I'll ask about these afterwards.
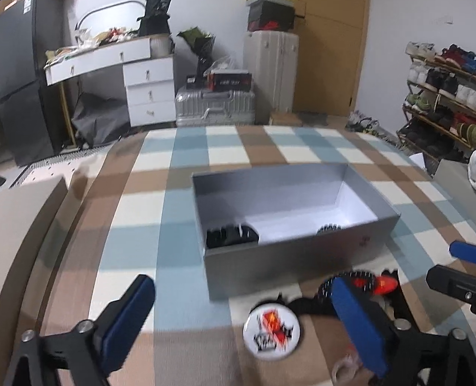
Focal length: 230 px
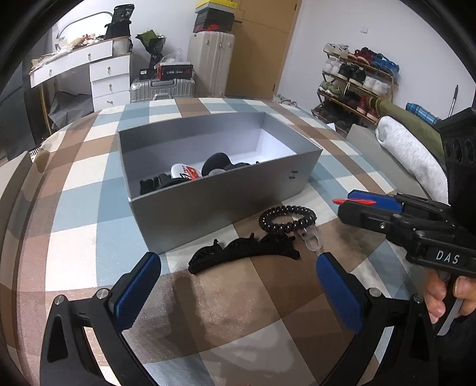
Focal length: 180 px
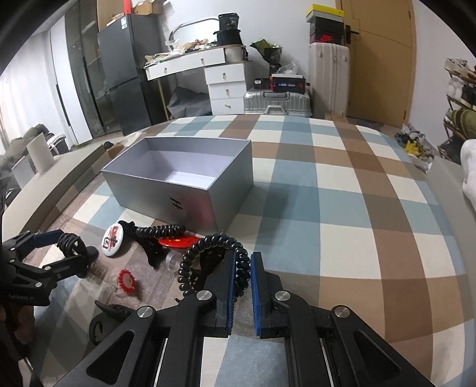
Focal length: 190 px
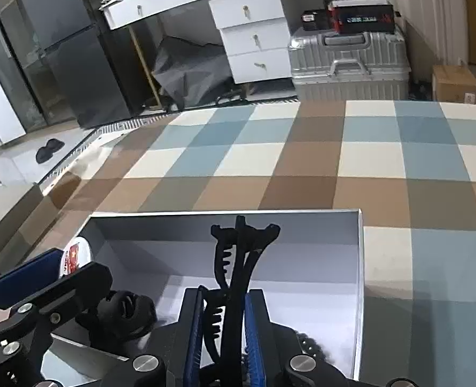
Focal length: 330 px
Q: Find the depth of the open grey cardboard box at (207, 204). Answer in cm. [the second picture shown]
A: It's roughly 12.6 cm from the lens.
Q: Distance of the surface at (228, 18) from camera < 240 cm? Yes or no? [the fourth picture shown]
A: yes
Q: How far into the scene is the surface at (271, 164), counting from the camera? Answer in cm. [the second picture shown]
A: It's about 13.6 cm away.
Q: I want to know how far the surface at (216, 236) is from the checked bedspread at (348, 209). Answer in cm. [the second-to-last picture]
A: 16.3 cm
